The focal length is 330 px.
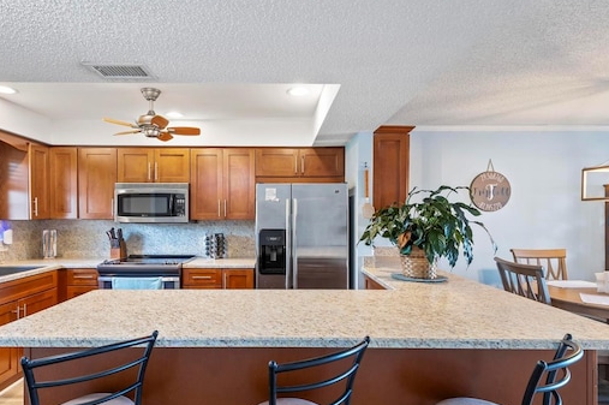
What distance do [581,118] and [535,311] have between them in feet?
10.3

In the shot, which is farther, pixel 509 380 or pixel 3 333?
pixel 509 380

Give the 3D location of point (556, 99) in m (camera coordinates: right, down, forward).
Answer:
(2.14, -0.88, 3.04)

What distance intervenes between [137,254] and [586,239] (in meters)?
5.15

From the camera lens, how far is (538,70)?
95.7 inches

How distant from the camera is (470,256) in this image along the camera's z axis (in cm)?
202

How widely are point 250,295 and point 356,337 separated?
74 centimetres

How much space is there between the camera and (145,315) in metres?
1.32

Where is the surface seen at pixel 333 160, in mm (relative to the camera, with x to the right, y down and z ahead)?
(305, -457, 3726)

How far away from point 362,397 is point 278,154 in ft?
9.02

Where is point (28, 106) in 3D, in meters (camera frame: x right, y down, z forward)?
(-2.67, -0.93, 3.09)

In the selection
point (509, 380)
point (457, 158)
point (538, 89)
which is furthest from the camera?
point (457, 158)

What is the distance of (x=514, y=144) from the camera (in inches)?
157

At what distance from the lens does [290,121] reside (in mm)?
3694

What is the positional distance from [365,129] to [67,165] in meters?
3.19

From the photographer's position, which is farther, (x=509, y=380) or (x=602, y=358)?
(x=602, y=358)

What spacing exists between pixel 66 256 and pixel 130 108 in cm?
192

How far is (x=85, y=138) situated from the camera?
140 inches

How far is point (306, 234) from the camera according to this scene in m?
3.24

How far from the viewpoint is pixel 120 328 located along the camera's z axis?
116 cm

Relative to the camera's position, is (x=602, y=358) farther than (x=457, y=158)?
No

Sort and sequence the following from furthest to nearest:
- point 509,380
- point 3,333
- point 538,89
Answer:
point 538,89
point 509,380
point 3,333

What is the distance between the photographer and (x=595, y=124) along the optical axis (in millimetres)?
3917
